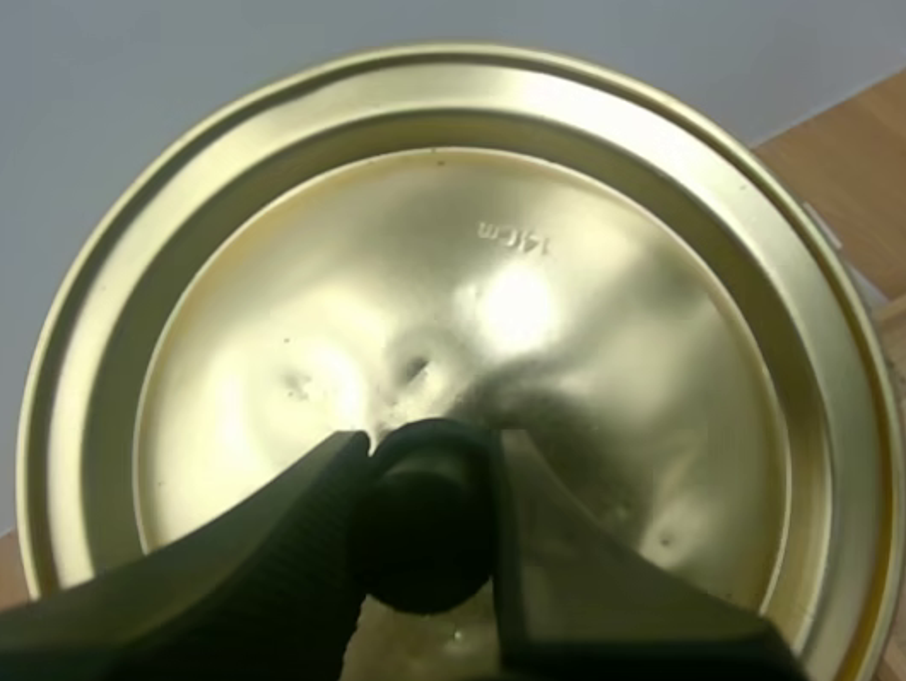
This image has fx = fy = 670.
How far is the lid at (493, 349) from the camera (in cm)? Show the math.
True size ≈ 16.7 cm
Endpoints: (61, 293), (893, 401)
Apparent size = sqrt((893 - 61)^2 + (401 - 293)^2) = 839 px
Depth = focal length * true size / apparent size = 670 * 16.7 / 839 = 13.3 cm
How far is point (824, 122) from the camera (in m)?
0.466
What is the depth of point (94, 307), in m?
0.138
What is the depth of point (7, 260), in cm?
28.0
